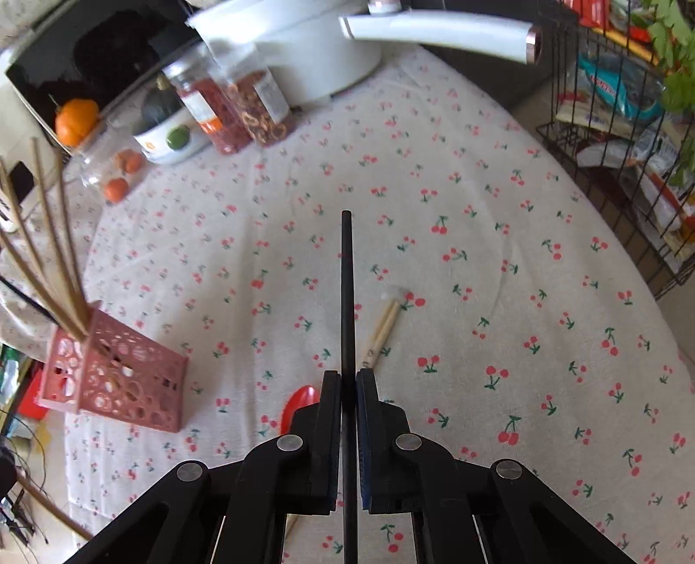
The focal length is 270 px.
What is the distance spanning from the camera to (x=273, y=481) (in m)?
0.063

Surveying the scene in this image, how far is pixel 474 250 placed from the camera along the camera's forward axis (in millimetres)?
216

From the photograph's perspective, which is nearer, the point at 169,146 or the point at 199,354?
the point at 199,354

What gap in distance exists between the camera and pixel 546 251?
19.6cm

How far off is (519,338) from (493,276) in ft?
0.155

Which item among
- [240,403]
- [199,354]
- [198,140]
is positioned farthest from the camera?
[198,140]

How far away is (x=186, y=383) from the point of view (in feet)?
0.765

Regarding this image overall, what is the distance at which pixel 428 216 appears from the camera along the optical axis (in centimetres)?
24.0

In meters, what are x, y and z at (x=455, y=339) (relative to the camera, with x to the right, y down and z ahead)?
(0.067, 0.030, 0.192)

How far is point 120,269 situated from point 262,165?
0.739 feet

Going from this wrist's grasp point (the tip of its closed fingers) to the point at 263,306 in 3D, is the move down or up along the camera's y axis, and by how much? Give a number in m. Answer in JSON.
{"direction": "up", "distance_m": 0.025}

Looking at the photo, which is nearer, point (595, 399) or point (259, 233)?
point (595, 399)

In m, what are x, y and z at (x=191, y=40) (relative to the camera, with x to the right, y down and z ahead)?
(-0.304, -0.487, 0.418)

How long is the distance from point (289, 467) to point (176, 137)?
393 mm

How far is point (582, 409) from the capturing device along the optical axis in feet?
0.466

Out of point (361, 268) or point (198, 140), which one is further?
point (198, 140)

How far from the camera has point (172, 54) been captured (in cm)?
41.7

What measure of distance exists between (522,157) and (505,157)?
0.016 metres

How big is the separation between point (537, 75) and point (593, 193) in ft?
2.139

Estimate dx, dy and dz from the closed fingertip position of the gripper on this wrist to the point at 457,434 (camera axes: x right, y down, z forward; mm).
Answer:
(61, 46, 35)

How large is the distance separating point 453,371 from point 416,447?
0.383 feet

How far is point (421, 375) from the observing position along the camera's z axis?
7.39 inches

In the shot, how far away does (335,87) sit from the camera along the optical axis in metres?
0.341

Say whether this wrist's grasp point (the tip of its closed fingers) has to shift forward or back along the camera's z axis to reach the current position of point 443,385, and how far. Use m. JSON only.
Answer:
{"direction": "forward", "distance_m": 0.052}

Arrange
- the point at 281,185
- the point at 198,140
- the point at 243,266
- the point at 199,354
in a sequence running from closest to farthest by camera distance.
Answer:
the point at 199,354
the point at 243,266
the point at 281,185
the point at 198,140

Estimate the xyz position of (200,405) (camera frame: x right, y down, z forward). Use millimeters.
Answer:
(-116, 89, 220)

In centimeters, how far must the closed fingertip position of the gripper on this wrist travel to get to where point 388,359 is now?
7.4
